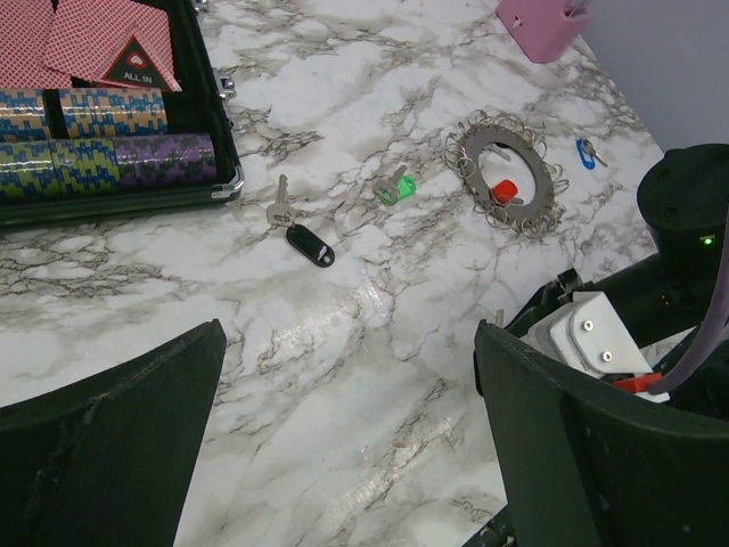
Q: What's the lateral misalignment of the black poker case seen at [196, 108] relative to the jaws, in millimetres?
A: left by 133 millimetres
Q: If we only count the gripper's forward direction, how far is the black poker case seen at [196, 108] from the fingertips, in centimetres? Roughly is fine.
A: 26 centimetres
